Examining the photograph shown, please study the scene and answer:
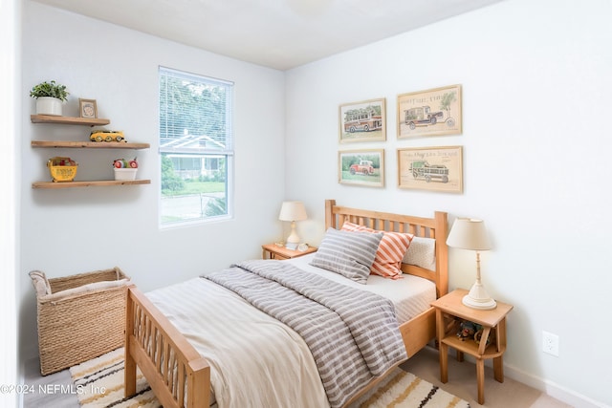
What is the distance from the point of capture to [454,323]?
8.34 ft

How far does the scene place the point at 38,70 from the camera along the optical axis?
2492 mm

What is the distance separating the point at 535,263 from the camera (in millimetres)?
2285

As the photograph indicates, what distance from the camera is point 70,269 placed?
2703 mm

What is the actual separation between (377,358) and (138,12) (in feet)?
9.59

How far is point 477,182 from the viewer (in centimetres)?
253

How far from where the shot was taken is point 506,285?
2.42 m

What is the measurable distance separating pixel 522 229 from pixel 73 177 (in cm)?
325

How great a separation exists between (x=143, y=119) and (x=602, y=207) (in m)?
3.42

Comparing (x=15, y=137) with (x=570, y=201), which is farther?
(x=570, y=201)

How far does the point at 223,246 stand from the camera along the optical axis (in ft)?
12.0

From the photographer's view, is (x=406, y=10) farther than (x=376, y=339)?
Yes

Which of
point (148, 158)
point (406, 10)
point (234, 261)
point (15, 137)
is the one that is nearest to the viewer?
point (15, 137)

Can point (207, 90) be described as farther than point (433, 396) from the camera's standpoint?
Yes

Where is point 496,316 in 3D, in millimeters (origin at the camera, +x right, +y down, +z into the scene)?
(1221, 722, 2186)

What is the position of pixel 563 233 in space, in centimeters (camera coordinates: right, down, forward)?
(162, 19, 215)

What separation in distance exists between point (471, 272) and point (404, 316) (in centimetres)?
69

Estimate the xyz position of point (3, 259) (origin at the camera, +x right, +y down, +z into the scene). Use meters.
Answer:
(-0.70, 0.13, 0.79)

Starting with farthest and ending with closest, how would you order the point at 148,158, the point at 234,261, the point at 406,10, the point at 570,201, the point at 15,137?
the point at 234,261 → the point at 148,158 → the point at 406,10 → the point at 570,201 → the point at 15,137

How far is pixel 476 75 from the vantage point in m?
2.50

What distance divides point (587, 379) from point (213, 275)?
2.54 m

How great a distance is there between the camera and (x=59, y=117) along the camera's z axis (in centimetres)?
243

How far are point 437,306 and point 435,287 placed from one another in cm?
33
